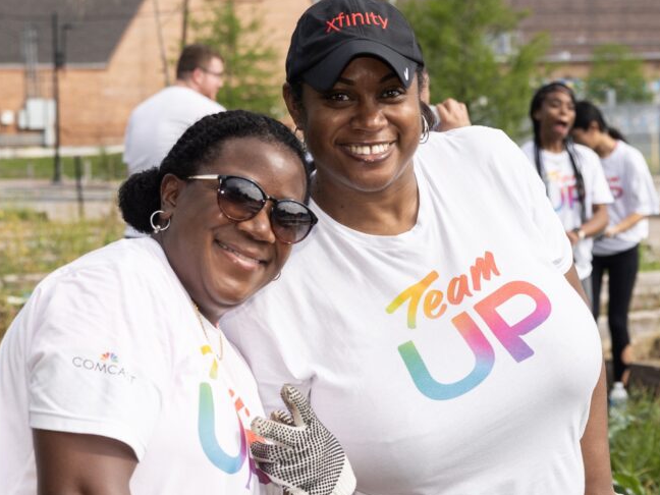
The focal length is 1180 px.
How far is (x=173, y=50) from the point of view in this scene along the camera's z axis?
30.5m

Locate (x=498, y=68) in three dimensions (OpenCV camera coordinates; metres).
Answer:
(2.78, -2.95, 19.60)

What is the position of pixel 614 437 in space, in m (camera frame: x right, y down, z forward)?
(1.30, 0.87, 5.42)

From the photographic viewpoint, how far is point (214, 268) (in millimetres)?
1977

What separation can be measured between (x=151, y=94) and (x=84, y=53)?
3.22 m

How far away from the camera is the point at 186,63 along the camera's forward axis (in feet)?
24.5

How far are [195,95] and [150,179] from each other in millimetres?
4933

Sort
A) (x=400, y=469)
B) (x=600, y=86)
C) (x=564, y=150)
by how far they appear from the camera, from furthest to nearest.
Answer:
1. (x=600, y=86)
2. (x=564, y=150)
3. (x=400, y=469)

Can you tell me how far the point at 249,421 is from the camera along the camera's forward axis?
1.98 metres

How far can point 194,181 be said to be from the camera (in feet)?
6.69

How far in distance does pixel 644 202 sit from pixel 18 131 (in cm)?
4220

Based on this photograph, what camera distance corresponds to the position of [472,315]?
2.20m

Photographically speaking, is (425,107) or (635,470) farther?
(635,470)

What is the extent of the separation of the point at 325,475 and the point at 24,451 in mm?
540

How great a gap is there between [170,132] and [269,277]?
15.8 ft

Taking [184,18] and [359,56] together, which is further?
[184,18]

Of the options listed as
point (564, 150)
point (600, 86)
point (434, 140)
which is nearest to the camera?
point (434, 140)

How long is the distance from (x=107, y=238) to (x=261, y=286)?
8.86m

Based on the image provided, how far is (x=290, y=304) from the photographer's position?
2.22 metres

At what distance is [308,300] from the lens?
7.29ft

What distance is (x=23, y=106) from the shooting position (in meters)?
47.0

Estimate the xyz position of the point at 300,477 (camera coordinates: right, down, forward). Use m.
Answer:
(-0.05, 0.39, 1.99)
